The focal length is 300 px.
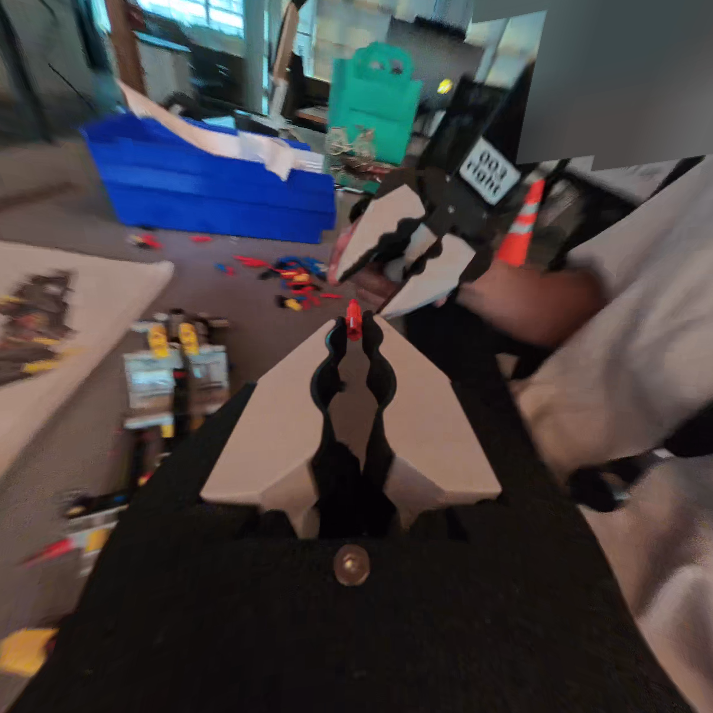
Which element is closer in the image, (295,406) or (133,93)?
(295,406)

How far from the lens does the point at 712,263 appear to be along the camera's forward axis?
0.634 ft

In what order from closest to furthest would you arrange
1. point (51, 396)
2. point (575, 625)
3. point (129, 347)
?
point (575, 625) < point (51, 396) < point (129, 347)

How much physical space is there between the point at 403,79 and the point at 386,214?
1.235 meters

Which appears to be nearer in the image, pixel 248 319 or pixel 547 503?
pixel 547 503

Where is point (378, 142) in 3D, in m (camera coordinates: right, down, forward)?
(0.087, -0.825, 1.155)

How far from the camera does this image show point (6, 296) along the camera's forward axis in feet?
0.840

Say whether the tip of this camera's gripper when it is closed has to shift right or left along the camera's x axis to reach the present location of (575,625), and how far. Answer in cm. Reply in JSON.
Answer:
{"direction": "right", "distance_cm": 3.2}

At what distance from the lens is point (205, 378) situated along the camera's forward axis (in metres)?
0.210

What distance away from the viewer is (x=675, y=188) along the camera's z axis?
0.259 meters

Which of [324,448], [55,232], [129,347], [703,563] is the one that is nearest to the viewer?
[324,448]

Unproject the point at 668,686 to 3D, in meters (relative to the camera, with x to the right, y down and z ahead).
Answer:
(0.043, 0.046, 0.041)

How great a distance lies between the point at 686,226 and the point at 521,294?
129 mm

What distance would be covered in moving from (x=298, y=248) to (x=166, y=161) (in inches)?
7.20

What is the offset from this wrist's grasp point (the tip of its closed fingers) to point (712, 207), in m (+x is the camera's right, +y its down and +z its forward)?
(0.249, -0.090, 0.057)

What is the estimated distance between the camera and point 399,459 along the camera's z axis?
7.1 cm

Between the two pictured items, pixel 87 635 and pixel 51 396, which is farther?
pixel 51 396

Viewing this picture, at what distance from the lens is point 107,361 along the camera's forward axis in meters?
0.231

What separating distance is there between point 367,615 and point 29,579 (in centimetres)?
18.7

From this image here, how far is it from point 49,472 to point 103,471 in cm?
2.6

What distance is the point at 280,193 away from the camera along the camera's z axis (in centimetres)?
40.7

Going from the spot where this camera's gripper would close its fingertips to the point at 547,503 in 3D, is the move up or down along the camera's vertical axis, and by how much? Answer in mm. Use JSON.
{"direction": "down", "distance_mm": 45}

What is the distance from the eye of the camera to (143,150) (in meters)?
0.339

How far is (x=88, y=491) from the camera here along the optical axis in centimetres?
16.6

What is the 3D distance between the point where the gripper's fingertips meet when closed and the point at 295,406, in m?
0.074

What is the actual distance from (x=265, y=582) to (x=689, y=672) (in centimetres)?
26.0

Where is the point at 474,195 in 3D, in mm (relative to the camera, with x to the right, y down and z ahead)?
(95, -129, 240)
